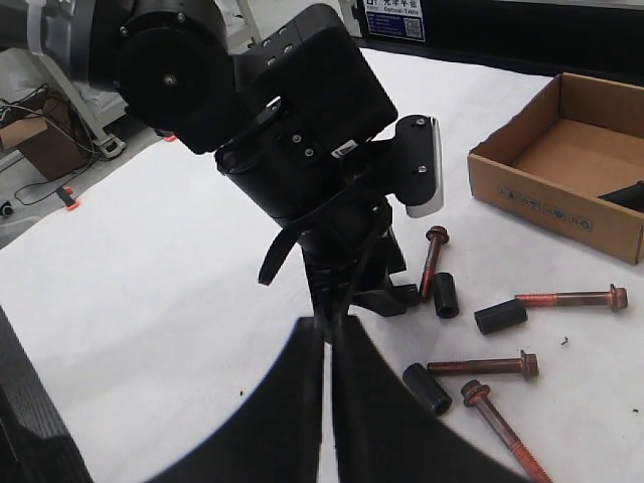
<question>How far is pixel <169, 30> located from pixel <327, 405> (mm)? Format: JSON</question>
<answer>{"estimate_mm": 270}</answer>
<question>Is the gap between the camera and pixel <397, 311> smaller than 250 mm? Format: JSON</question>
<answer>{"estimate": false}</answer>
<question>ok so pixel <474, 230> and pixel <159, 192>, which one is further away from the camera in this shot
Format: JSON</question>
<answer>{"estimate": "pixel <159, 192>"}</answer>
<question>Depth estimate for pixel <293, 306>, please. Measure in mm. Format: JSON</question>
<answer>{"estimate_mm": 437}</answer>
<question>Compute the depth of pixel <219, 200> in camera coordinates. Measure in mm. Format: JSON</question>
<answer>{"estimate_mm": 582}</answer>
